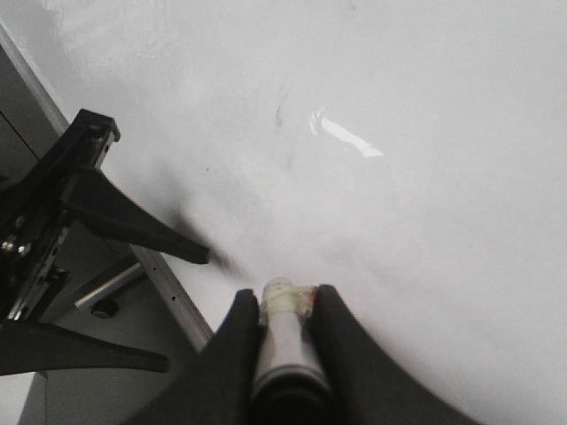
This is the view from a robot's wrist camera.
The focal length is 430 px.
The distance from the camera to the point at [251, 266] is 26.8 cm.
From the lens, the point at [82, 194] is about 19.7 cm away.
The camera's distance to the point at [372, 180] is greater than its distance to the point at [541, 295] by 5.0 cm.
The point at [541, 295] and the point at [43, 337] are 19.9 cm apart.
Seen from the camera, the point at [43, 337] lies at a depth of 18.1 cm.
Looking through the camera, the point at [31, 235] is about 19.8 cm away.
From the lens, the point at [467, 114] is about 18.8 cm away.
